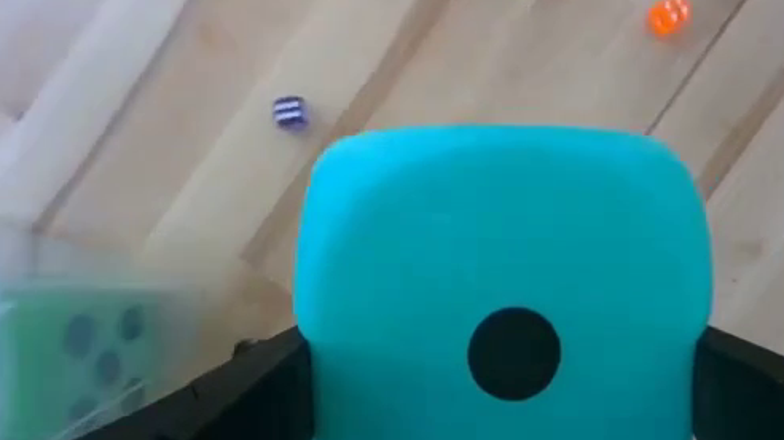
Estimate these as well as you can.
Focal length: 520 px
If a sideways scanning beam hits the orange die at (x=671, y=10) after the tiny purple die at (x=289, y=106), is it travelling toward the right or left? right
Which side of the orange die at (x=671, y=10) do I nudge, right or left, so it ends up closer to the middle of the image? right
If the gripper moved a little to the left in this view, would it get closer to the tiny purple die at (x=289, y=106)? yes
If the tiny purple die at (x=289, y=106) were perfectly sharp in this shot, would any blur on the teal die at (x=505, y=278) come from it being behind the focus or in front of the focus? in front of the focus
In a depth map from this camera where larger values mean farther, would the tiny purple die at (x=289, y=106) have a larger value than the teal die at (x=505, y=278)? yes
